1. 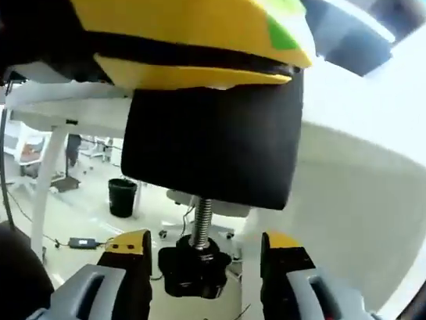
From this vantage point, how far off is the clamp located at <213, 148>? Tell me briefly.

Roughly 0.040 meters from the viewpoint.

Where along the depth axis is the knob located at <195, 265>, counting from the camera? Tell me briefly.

Estimated at 0.063 meters.

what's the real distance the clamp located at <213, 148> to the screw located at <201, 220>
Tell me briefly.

Close to 0.038 meters.

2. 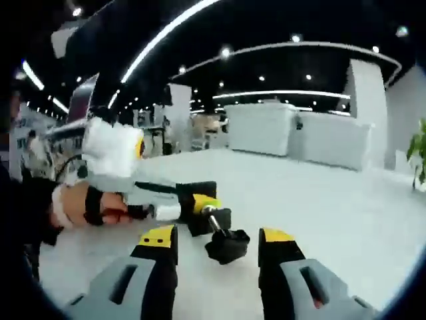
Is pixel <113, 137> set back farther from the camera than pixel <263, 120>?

No

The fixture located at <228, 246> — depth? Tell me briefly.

The depth is 0.098 meters.

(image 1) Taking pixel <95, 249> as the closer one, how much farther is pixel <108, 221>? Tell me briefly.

Close to 0.337 meters.

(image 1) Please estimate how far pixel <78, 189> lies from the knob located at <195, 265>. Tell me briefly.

About 1.833 meters.

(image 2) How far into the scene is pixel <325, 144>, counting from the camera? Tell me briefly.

It's 0.513 meters away.

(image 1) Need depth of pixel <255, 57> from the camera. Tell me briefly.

I'd estimate 0.029 meters.

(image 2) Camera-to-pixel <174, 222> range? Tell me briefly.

Maybe 0.175 meters.

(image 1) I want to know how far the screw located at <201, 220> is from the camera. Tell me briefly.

0.066 meters.

